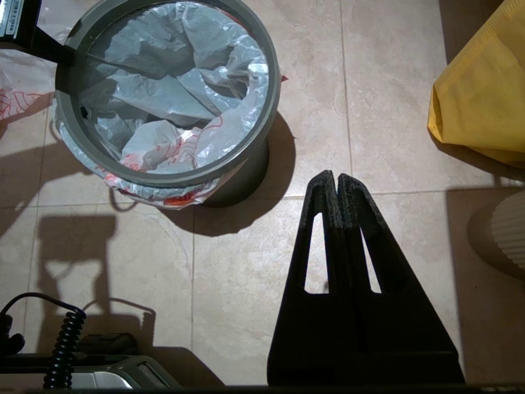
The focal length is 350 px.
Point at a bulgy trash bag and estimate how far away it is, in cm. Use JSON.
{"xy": [174, 78], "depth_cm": 54.5}
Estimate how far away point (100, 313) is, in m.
0.638
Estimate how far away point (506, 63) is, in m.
0.494
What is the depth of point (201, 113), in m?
0.579
